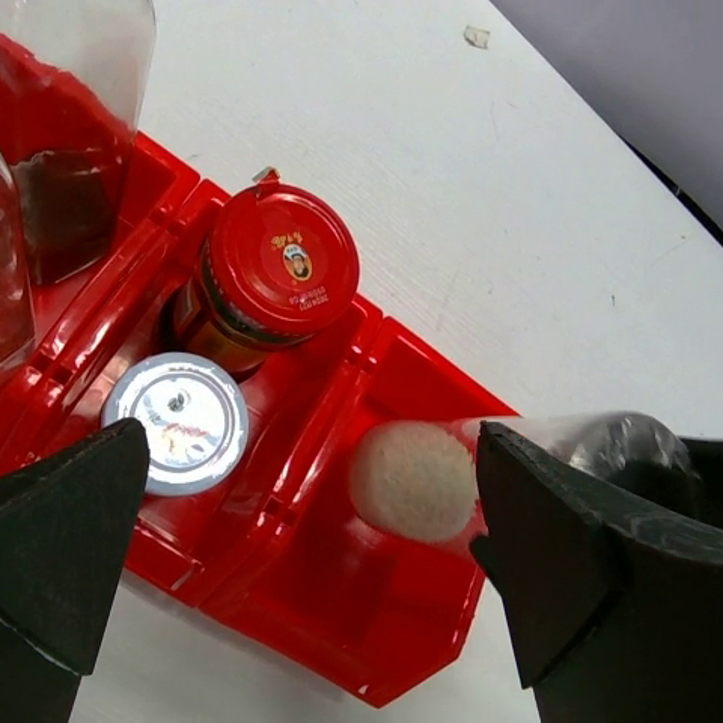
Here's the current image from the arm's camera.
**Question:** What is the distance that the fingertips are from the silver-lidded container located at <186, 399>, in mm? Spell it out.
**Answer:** One hundred seventeen millimetres.

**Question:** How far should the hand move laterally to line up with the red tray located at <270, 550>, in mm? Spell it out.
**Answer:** Left: twenty-three millimetres.

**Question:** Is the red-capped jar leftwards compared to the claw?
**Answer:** Yes.

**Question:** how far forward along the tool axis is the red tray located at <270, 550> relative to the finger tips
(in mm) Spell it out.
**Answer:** Twenty-six millimetres.

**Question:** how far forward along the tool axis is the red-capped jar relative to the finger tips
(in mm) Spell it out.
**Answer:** Ninety-six millimetres.

